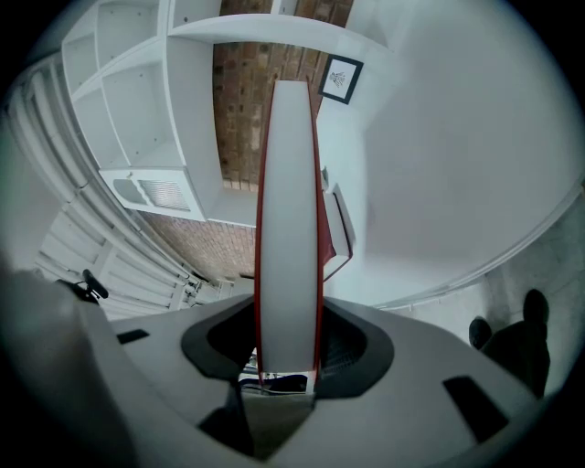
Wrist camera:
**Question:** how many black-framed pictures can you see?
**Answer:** just one

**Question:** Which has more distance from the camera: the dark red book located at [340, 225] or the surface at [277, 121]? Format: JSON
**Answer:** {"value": "dark red book located at [340, 225]"}

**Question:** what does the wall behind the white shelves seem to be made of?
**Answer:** it looks like it's made of brick.

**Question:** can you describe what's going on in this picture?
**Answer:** a gripper is holding a thick book with red covers, with its page edges facing the camera. behind it there's a white surface with another book and a small framed picture, next to white shelving and brickwork. someone's dark shoes show on the floor at the right.

